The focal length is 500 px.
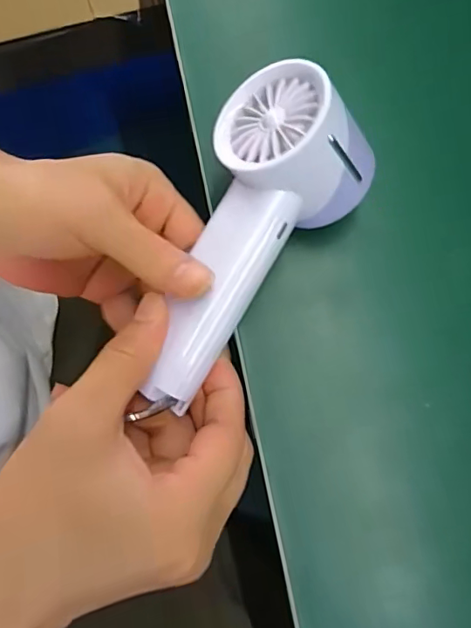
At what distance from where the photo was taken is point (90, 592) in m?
0.207

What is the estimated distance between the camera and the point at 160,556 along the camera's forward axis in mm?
197

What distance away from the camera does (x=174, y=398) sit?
24.2cm

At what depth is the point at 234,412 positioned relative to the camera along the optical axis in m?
0.240

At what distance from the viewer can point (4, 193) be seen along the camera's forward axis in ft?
0.763

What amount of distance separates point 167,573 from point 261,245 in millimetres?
135

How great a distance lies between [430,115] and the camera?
0.540 metres

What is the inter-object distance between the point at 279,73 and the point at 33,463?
20.5cm

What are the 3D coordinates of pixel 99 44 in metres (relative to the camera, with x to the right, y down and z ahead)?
(-0.140, -0.284, 0.487)

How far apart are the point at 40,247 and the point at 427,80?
18.73 inches

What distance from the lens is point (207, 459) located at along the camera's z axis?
21.5 cm

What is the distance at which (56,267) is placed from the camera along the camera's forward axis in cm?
27.8

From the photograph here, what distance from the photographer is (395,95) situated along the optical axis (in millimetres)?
548

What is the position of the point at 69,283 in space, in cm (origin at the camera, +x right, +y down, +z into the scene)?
(-9.5, -2.1, 28.9)

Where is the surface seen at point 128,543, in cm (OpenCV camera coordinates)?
(-3.9, 8.0, 19.6)

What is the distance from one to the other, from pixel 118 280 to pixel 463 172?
43.8 cm
